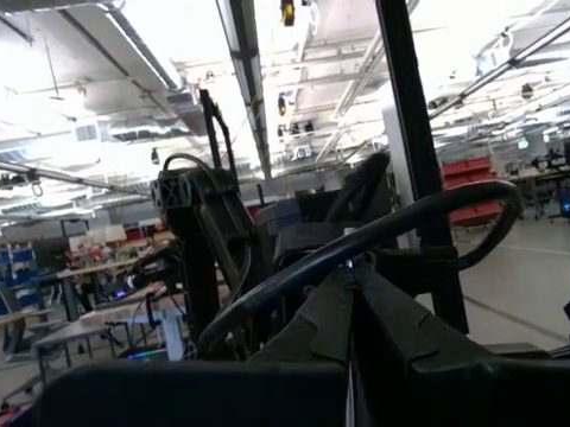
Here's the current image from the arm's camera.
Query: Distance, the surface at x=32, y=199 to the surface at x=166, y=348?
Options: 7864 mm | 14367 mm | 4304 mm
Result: 4304 mm
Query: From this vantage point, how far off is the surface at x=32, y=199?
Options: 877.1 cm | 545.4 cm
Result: 545.4 cm
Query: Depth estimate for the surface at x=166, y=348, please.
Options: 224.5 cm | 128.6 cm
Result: 224.5 cm
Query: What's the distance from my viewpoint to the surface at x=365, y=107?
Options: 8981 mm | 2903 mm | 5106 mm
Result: 5106 mm
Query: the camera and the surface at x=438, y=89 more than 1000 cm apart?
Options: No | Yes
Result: No
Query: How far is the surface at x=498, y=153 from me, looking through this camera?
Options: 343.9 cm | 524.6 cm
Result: 524.6 cm
